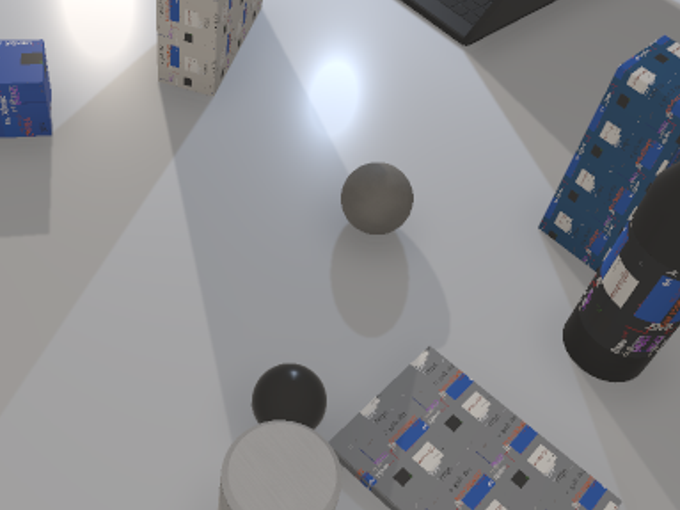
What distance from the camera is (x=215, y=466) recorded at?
621 millimetres

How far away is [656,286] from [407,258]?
22.9cm

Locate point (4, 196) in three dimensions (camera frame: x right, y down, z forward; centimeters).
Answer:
(-30.3, -5.3, 75.2)

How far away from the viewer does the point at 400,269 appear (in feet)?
2.512

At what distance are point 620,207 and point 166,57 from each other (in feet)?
1.529

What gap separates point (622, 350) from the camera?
0.686m

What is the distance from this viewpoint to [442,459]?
0.642m

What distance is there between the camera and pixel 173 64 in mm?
856

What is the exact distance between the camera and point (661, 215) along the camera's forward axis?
59.2 centimetres

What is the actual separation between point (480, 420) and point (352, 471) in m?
0.113

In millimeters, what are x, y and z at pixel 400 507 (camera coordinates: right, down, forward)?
(44, 183, 613)

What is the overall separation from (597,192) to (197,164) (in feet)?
1.226

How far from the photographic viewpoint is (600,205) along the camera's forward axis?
753mm

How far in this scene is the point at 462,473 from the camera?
0.637 meters

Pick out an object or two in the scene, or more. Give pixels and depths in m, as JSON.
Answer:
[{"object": "book", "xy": [476, 484], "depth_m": 0.633}, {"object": "ball", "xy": [377, 198], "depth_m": 0.737}]
